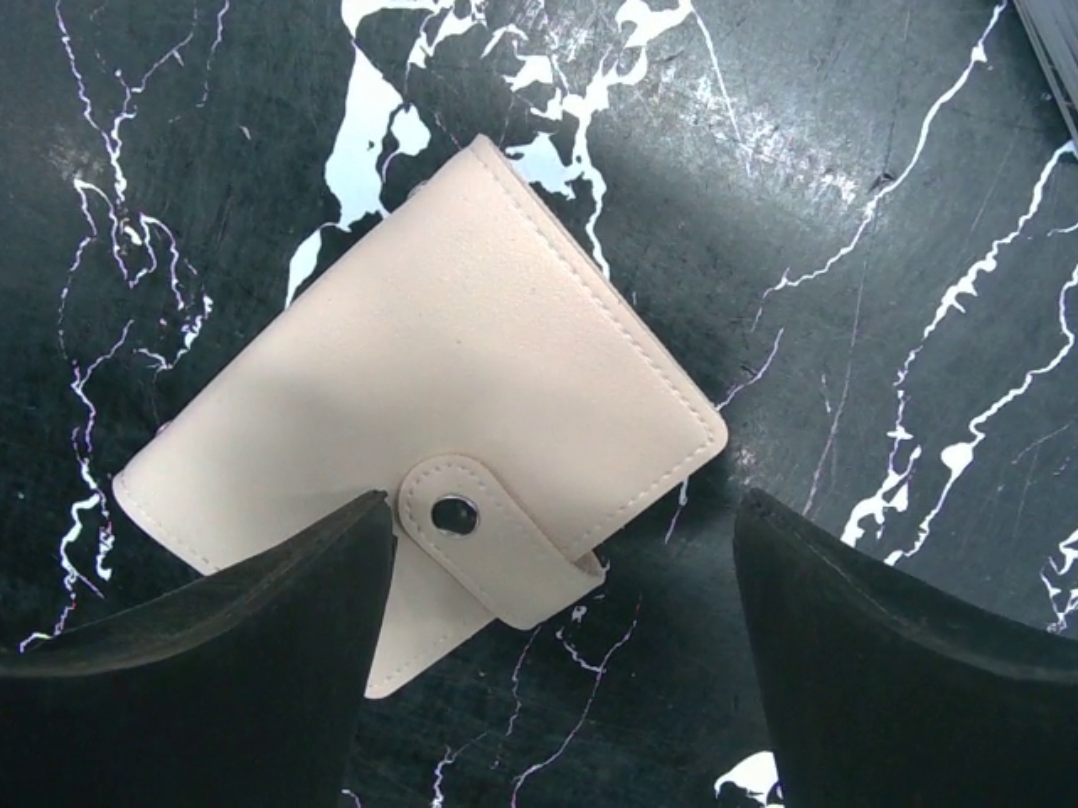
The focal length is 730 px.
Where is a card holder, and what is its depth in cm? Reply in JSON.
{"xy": [462, 382], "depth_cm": 13.7}
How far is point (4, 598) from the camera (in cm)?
16.9
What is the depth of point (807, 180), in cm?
14.3
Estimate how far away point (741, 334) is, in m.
0.153
